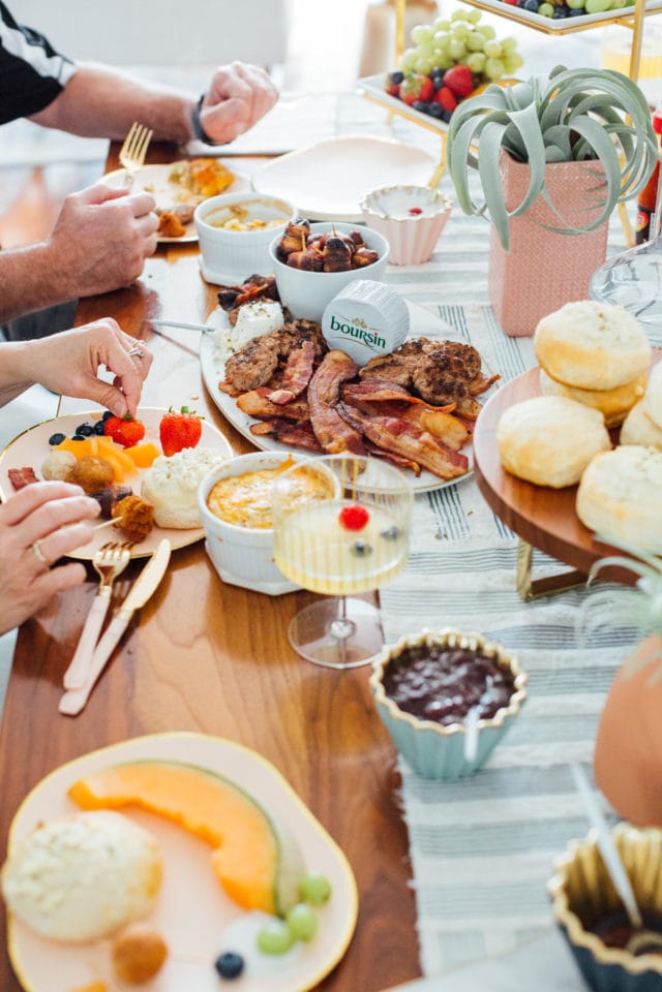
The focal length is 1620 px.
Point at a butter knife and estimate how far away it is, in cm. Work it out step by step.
Pixel: (119, 627)
Endpoints: (65, 714), (169, 543)
Size in pixels = √((169 - 65)² + (714 - 543)²) = 200 px
True size ≈ 15.5 cm
Depth = focal length × true size / size in pixels = 1620 × 15.5 / 200 = 125.5 cm
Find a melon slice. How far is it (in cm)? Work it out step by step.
Pixel: (211, 820)
Endpoints: (110, 767), (298, 880)
Size in pixels = √((298 - 110)² + (880 - 767)²) = 219 px
True size ≈ 14.6 cm
Depth = focal length × true size / size in pixels = 1620 × 14.6 / 219 = 108.0 cm
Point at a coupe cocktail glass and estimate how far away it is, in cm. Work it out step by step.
Pixel: (342, 554)
Endpoints: (330, 665), (351, 455)
Size in pixels = √((351 - 330)² + (665 - 455)²) = 211 px
True size ≈ 15.7 cm
Depth = focal length × true size / size in pixels = 1620 × 15.7 / 211 = 120.5 cm
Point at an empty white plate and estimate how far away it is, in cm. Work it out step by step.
Pixel: (341, 174)
Endpoints: (254, 188), (432, 159)
Size in pixels = √((432 - 254)² + (188 - 159)²) = 180 px
True size ≈ 22.7 cm
Depth = focal length × true size / size in pixels = 1620 × 22.7 / 180 = 204.3 cm
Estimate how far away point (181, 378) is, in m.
1.594
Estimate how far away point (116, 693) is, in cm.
120.5
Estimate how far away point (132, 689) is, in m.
1.207
